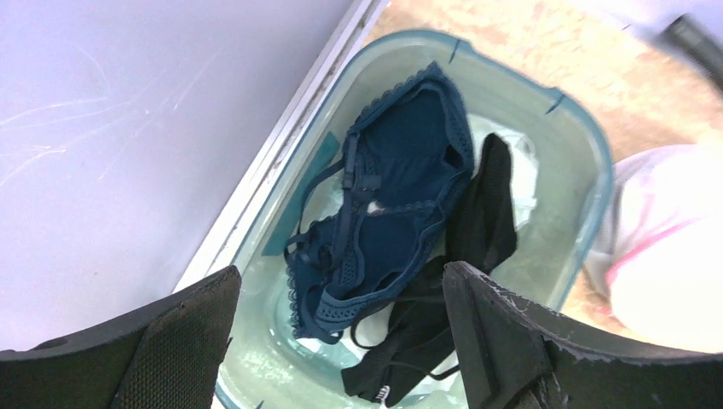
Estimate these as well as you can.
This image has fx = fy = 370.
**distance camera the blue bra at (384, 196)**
around 356 mm

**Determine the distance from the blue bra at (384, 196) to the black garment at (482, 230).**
around 114 mm

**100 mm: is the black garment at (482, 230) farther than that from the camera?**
yes

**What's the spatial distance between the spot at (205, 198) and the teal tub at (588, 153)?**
around 360 mm

